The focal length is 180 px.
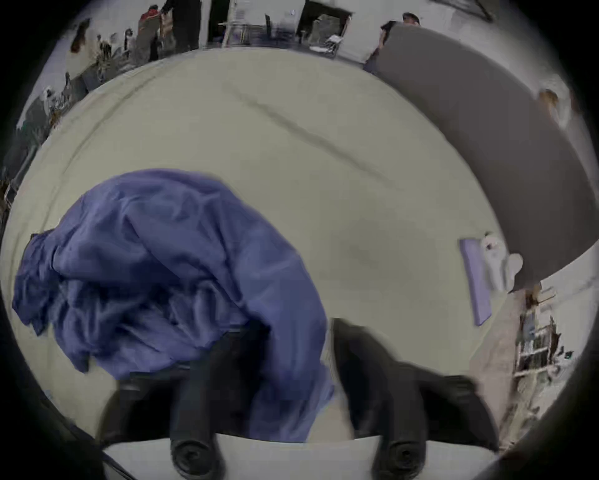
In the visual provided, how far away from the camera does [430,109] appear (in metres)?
0.538
